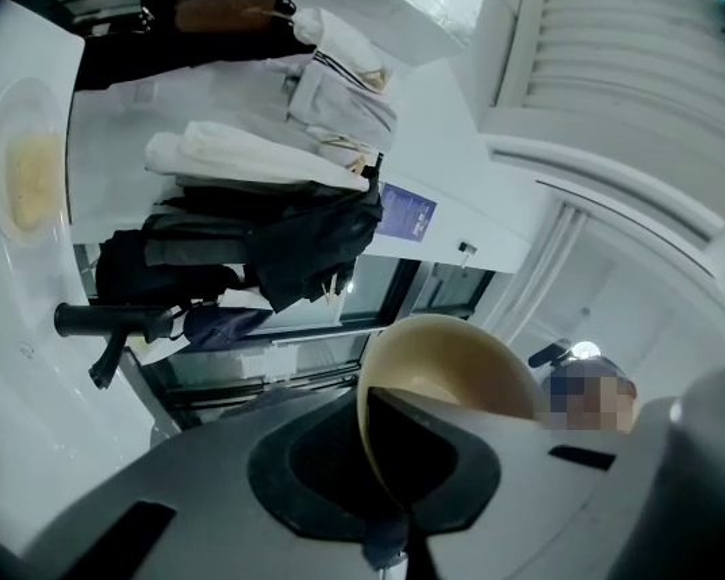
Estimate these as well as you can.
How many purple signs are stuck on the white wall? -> There is one purple sign on the wall.
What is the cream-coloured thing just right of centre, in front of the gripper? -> It looks like a bowl.
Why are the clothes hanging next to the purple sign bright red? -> They aren't red; they're black, dark and white.
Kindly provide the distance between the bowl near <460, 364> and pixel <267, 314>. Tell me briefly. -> Taking depth into account, the bowl near <460, 364> and pixel <267, 314> are 0.88 meters apart.
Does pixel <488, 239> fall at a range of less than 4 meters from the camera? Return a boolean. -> true
